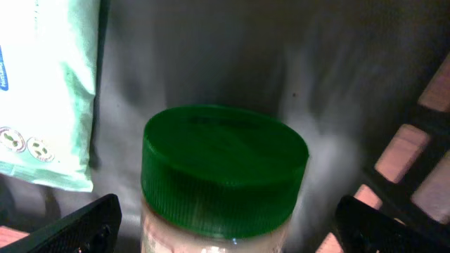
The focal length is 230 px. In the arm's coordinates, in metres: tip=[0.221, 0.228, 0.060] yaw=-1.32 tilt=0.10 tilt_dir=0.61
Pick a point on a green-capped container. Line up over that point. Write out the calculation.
Green-capped container: pixel (226, 155)
Going straight down, the gripper lands at: (224, 207)
Gap right in the image ≈ 0.001 m
Gap up in the image ≈ 0.028 m
Image right, in the arm's axes = (cos(yaw), sin(yaw)) = (cos(-1.32), sin(-1.32)) = (0.248, -0.969)
Image up, in the arm's axes = (-sin(yaw), cos(yaw)) = (0.969, 0.248)
Move = gap right × image right + gap up × image up = 0.001 × (0.248, -0.969) + 0.028 × (0.969, 0.248) = (0.027, 0.006) m
Goal = tip + move = (0.221, 0.228) + (0.027, 0.006) = (0.248, 0.234) m
Length of the move = √(0.027² + 0.006²) = 0.028 m
Already lined up (within 0.02 m)? 0.028 ≥ 0.02, so no
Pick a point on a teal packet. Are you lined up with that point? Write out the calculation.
Teal packet: pixel (49, 27)
Going straight down, the gripper lands at: (224, 207)
Gap right in the image ≈ -0.073 m
Gap up in the image ≈ 0.069 m
Image right, in the arm's axes = (cos(yaw), sin(yaw)) = (cos(-1.32), sin(-1.32)) = (0.248, -0.969)
Image up, in the arm's axes = (-sin(yaw), cos(yaw)) = (0.969, 0.248)
Move = gap right × image right + gap up × image up = -0.073 × (0.248, -0.969) + 0.069 × (0.969, 0.248) = (0.049, 0.088) m
Goal = tip + move = (0.221, 0.228) + (0.049, 0.088) = (0.270, 0.316) m
Length of the move = √(0.049² + 0.088²) = 0.101 m
Lined up (within 0.02 m)? 0.101 ≥ 0.02, so no
